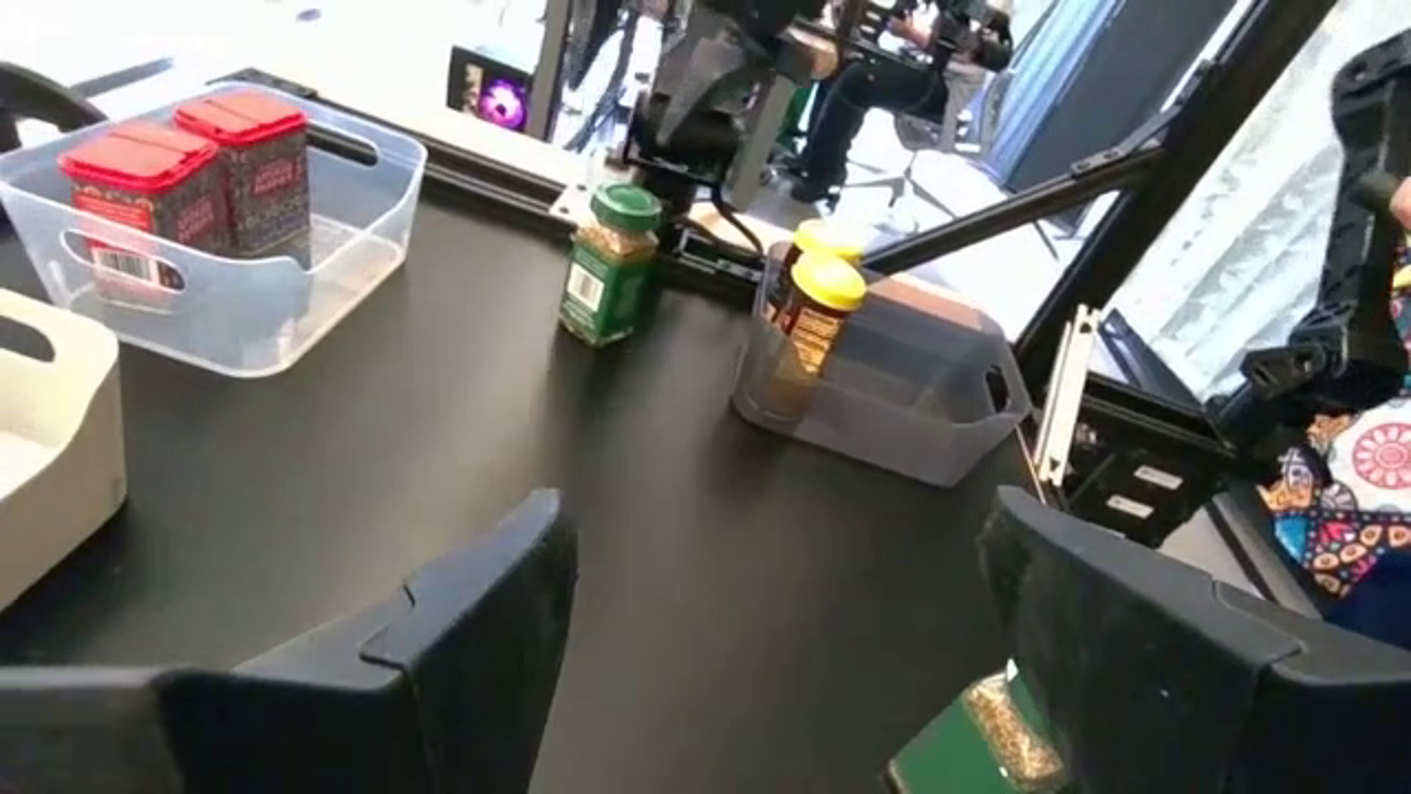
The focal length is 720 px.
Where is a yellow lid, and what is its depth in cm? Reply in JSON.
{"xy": [830, 279], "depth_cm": 46.4}
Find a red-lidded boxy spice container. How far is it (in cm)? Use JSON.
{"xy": [256, 124], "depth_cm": 42.8}
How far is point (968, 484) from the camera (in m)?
0.536
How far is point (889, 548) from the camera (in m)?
0.455
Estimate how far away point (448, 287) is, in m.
0.514
